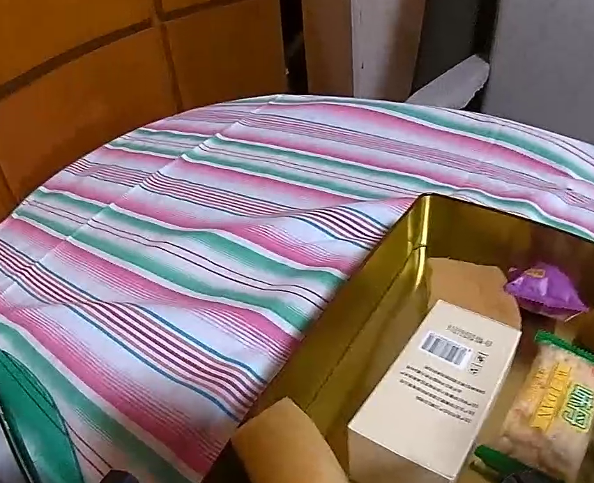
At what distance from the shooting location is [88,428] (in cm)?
23.1

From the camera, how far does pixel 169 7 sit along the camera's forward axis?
70.4cm

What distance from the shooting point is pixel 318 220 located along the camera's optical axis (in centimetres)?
35.8

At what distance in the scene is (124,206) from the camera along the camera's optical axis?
44.5cm

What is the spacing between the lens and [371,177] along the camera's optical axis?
43.3 centimetres

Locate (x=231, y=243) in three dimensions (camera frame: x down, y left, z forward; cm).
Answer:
(0.1, 5.4, 35.2)

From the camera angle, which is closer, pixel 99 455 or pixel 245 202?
pixel 99 455

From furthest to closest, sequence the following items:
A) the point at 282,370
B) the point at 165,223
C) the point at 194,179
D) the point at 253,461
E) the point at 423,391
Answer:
the point at 194,179 → the point at 165,223 → the point at 282,370 → the point at 423,391 → the point at 253,461

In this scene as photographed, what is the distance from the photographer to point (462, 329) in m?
0.199

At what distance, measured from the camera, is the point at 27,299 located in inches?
13.48

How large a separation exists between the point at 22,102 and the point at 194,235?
41.7 cm

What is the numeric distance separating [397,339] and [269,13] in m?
0.936

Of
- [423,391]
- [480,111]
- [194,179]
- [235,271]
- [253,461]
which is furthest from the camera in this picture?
[480,111]

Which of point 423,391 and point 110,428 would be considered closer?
point 423,391

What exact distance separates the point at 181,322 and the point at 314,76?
3.348 feet

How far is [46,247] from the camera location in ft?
1.349

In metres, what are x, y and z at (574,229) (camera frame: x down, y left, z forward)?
(-0.026, -0.254, 0.339)

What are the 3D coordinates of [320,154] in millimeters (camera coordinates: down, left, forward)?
(-100, -26, 485)

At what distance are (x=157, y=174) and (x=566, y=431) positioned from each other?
477mm

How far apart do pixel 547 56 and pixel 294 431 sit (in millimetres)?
974

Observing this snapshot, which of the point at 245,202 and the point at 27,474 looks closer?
the point at 27,474

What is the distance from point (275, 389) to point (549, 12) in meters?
0.990

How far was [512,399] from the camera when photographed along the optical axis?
0.702 feet
